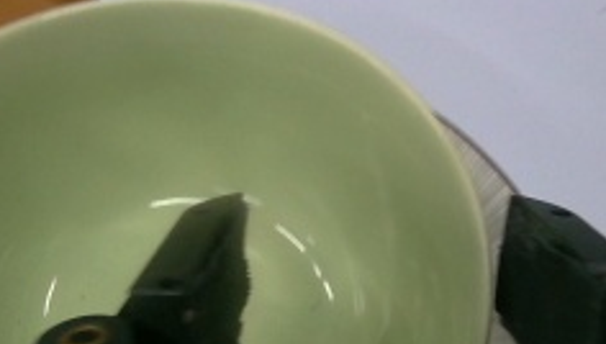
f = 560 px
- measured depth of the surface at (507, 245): 4 in
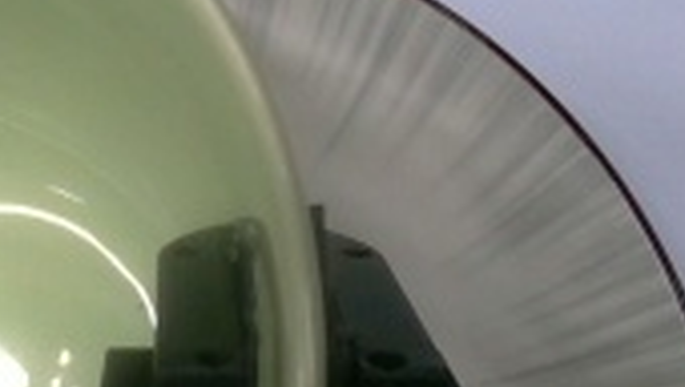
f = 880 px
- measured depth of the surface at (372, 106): 6 in
